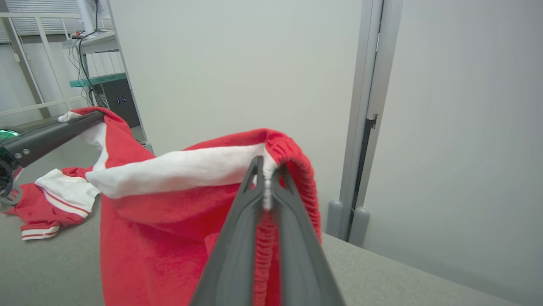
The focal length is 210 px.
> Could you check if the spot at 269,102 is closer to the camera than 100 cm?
yes
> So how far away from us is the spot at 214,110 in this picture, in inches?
The camera is 27 in from the spot at 214,110.
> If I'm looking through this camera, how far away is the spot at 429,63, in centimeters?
Close to 37 cm.
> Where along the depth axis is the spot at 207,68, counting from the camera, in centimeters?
63 cm from the camera.
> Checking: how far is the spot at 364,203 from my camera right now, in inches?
About 21 in from the camera.
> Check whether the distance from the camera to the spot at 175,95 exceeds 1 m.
no
